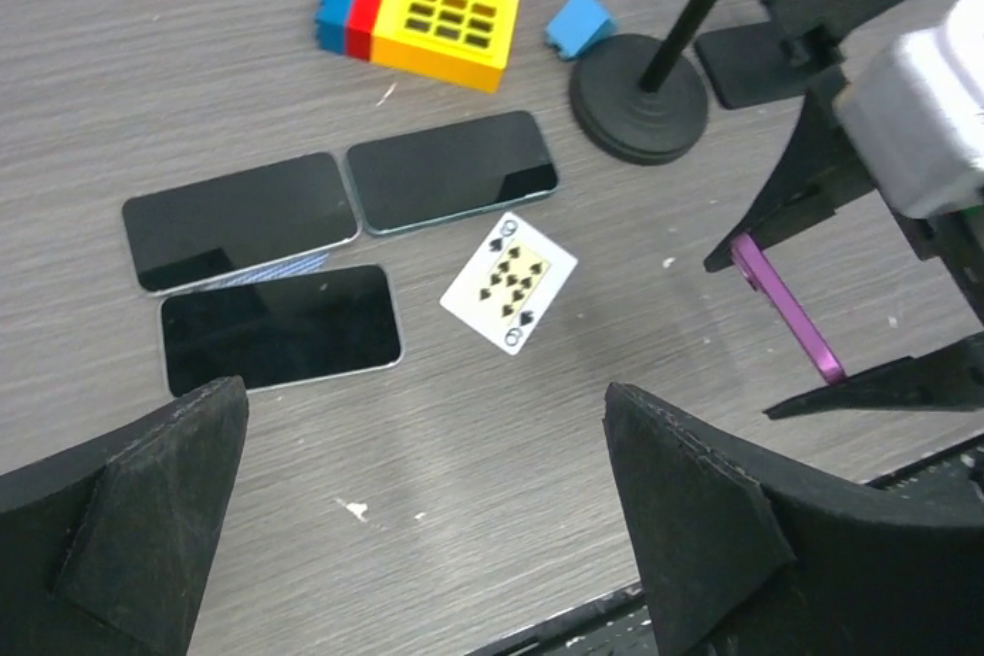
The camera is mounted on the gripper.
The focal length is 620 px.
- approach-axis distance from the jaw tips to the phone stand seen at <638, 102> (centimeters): 34
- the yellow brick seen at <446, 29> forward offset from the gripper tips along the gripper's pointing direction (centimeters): 36
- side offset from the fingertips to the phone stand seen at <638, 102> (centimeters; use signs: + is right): +16
